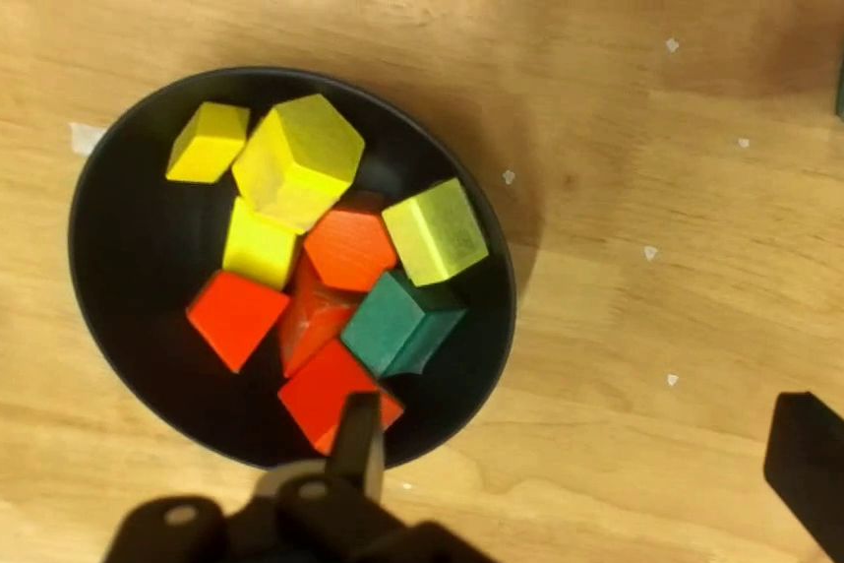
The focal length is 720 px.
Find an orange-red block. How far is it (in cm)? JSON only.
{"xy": [238, 306], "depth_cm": 30.4}
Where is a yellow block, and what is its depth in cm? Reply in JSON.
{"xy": [208, 146], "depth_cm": 27.1}
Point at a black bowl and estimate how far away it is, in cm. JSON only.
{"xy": [147, 219], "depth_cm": 30.0}
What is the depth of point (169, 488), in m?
0.420
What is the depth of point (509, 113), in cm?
29.9
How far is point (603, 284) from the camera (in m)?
0.336
